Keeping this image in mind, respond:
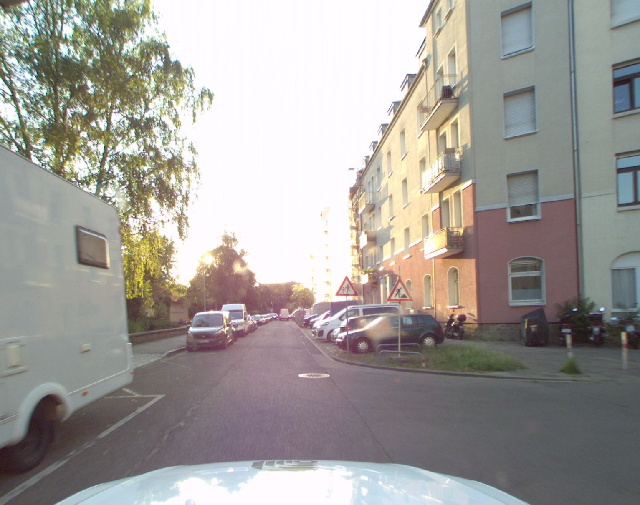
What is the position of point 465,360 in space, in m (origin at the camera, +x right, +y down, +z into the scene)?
(3.76, 2.83, 10.74)

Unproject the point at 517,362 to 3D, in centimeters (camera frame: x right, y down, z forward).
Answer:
(501, 283, 1068)

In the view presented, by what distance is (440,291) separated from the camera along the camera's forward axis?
76.2 feet

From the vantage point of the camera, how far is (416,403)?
22.0 feet

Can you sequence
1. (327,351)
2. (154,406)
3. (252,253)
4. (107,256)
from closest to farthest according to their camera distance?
(107,256) < (154,406) < (327,351) < (252,253)

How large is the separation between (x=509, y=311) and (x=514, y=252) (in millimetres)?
2461

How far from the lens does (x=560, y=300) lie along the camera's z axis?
17.1 meters

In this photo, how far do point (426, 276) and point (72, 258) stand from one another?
22.8m

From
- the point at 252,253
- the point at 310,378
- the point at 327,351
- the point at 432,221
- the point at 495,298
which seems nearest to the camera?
the point at 310,378

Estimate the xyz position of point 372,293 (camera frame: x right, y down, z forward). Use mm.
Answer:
(4961, 4069, 40130)

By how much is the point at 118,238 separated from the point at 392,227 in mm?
28126

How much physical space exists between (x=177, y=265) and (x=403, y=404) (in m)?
63.8

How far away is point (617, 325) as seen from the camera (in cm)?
1630

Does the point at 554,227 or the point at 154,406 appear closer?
the point at 154,406

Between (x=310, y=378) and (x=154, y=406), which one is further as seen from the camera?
(x=310, y=378)

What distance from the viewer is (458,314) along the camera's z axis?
66.9ft

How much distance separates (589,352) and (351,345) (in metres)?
7.42

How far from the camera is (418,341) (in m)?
15.1

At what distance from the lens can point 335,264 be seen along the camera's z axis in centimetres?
5705

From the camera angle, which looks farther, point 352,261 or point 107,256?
point 352,261

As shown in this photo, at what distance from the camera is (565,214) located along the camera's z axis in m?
17.4

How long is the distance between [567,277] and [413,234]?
11522 mm

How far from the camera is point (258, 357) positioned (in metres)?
14.5
